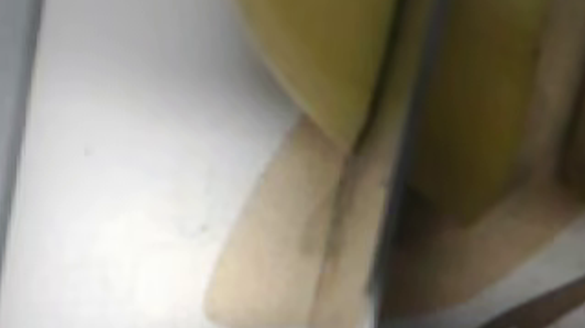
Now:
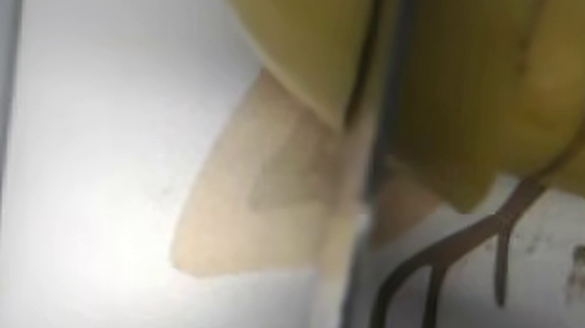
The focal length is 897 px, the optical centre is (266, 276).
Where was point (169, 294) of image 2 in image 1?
out of view
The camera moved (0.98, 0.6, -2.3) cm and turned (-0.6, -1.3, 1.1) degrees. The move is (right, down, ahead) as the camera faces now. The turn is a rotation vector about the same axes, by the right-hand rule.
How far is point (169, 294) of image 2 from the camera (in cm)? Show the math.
Same point in image 1: out of view, so can't triangulate
Estimated depth: about 14.4 cm
